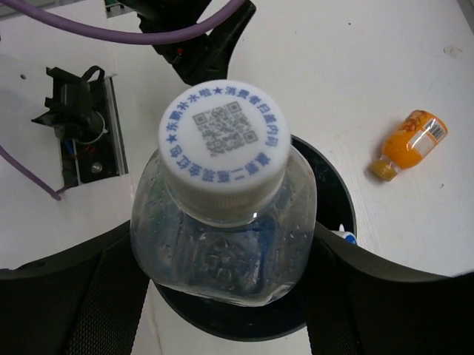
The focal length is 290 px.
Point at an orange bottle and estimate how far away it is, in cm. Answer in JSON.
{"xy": [422, 131], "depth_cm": 44.3}
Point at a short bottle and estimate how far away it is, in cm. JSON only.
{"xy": [224, 214], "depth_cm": 8.1}
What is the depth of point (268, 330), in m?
0.244
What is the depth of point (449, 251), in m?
0.473
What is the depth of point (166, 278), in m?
0.101
